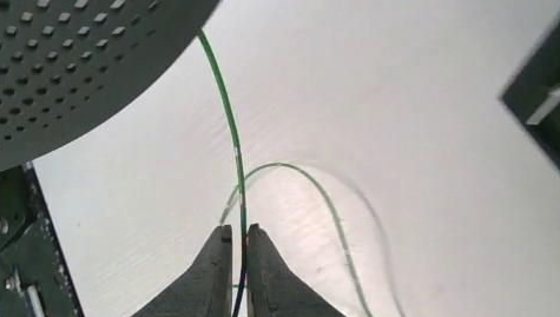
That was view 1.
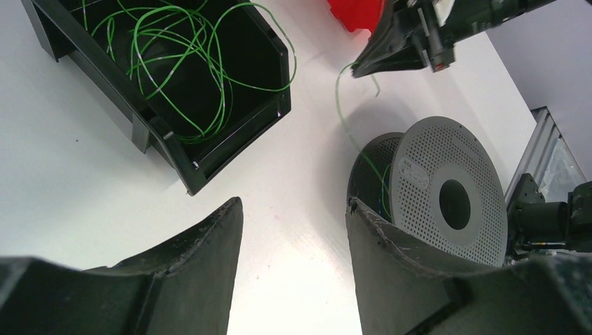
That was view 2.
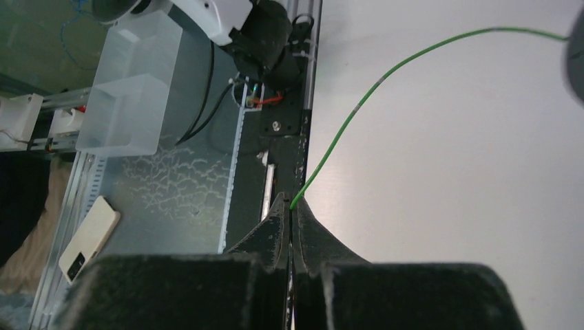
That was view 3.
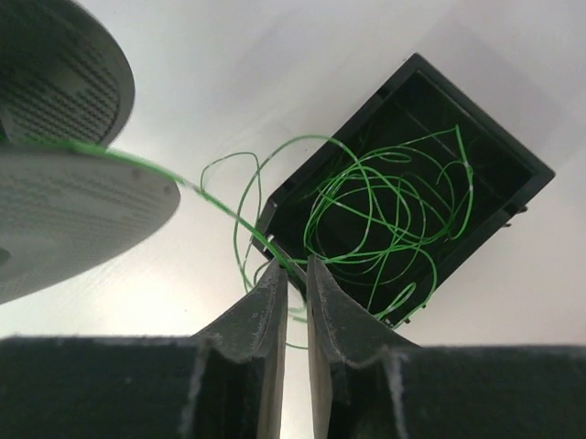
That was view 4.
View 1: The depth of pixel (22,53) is 91mm.
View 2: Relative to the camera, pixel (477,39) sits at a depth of 558mm.
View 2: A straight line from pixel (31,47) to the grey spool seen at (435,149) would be 367mm long.
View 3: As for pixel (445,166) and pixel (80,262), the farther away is pixel (80,262).
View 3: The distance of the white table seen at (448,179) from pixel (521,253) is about 103mm.
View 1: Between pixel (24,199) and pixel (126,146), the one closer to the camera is pixel (126,146).
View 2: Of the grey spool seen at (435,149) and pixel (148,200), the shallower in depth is pixel (148,200).
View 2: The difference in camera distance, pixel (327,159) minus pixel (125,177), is 100mm.
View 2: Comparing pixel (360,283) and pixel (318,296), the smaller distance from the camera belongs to pixel (360,283).
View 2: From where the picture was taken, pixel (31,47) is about 218mm away.
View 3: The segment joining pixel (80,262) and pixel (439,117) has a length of 674mm.
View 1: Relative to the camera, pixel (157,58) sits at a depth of 104mm.
